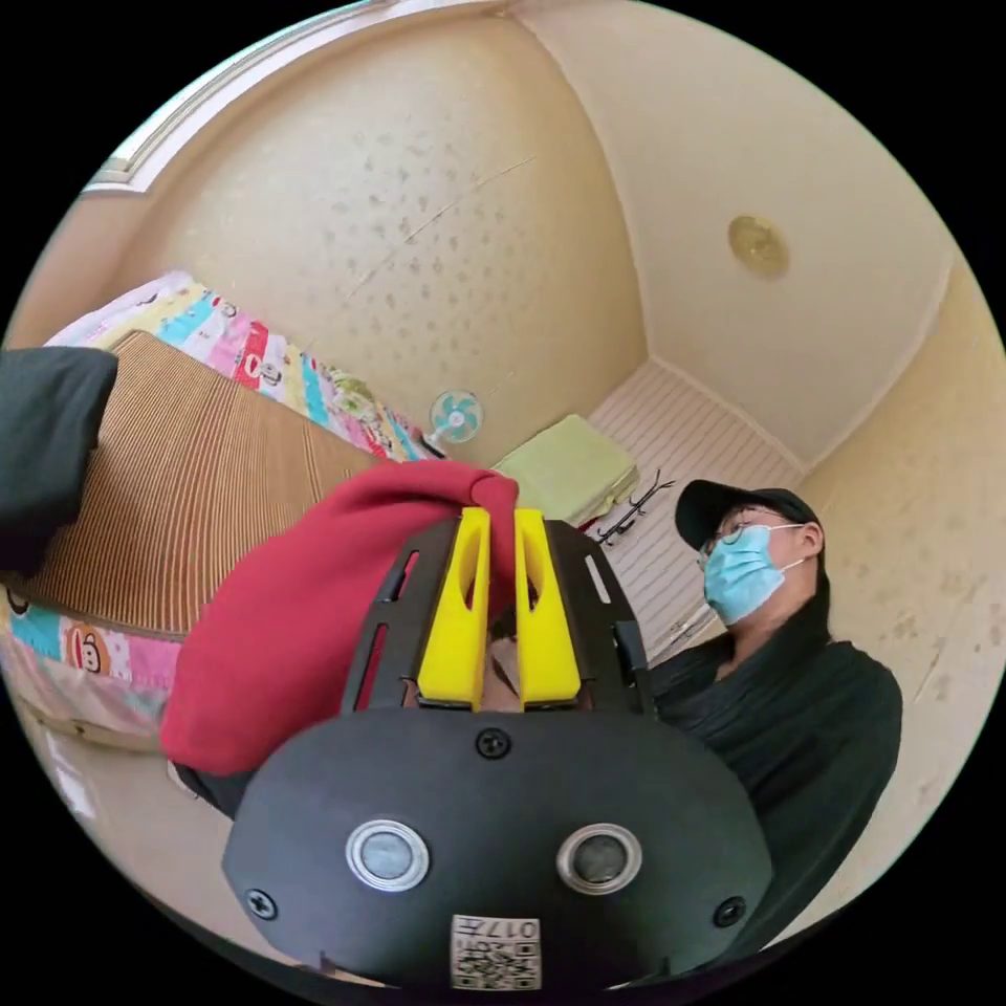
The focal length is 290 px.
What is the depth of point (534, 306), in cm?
236.3
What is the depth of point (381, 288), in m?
1.663
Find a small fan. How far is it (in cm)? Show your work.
Pixel: (456, 417)
Opposite edges: (455, 391), (455, 443)
Size in the image = 443 - 391 = 52 px
True size ~ 46.4 cm
Distance from the camera = focal length * true size / size in the image = 290 * 46.4 / 52 = 258.8 cm
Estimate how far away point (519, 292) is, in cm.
220.0
